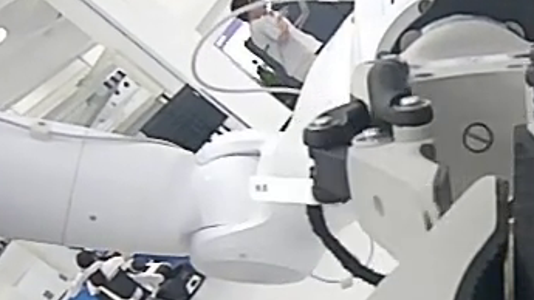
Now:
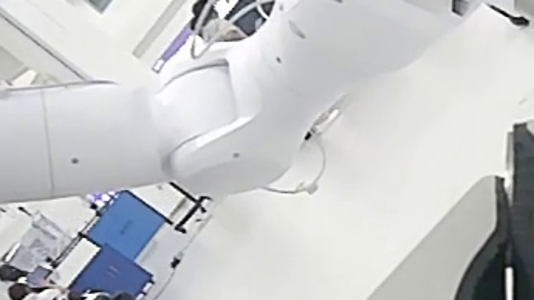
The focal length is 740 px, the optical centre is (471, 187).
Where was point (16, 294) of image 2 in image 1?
[83, 261]
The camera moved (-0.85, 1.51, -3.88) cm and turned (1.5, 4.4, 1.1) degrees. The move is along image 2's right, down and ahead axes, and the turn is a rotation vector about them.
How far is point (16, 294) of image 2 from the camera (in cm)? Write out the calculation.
Match in image 1: (83, 261)
Lens distortion: too large to triangulate
Depth ≈ 473.8 cm
